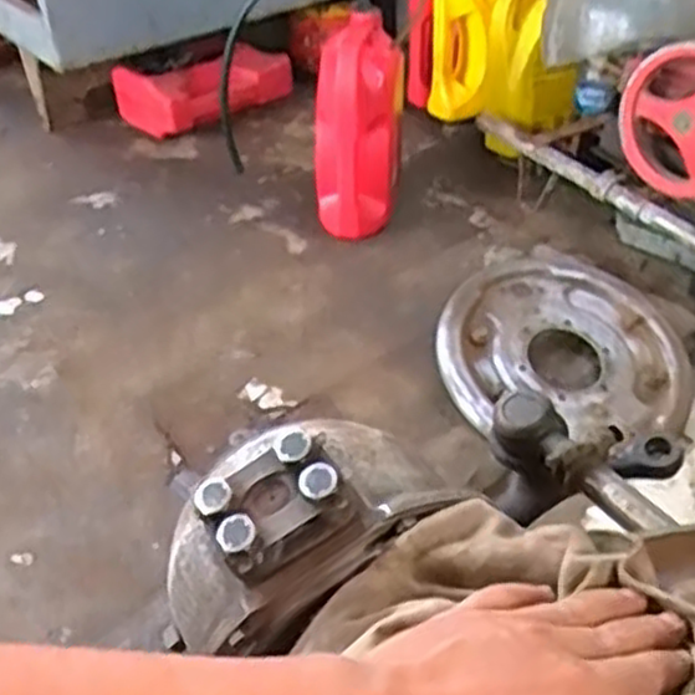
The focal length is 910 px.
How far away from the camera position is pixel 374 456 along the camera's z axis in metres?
0.49

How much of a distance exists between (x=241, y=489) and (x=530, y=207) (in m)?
0.96

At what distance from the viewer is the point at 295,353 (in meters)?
1.11

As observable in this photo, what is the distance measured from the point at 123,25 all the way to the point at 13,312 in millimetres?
459

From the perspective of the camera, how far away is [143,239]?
52.22 inches

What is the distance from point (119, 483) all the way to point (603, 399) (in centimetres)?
54.1

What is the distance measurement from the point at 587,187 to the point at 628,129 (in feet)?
0.29

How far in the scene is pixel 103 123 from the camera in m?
1.55

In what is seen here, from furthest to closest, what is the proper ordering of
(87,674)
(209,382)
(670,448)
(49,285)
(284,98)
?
(284,98) > (49,285) > (209,382) > (670,448) > (87,674)

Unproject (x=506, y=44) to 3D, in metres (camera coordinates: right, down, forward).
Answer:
(0.230, -0.437, 1.321)

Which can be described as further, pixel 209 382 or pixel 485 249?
pixel 485 249

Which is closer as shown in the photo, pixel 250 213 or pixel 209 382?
pixel 209 382

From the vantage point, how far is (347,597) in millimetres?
426

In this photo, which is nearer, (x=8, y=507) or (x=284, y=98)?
(x=8, y=507)

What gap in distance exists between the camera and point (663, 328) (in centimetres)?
107.1

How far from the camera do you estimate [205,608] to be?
456 millimetres

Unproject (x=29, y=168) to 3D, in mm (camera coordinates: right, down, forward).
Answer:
(-499, -280, 1436)

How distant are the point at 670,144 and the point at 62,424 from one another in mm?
789

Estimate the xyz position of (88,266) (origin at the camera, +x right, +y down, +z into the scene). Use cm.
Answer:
(-36.4, -11.3, 128.3)

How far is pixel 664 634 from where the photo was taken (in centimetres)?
38.7

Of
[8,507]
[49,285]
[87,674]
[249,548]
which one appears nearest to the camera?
[87,674]

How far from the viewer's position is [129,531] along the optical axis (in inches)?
35.56

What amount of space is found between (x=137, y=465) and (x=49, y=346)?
0.26m
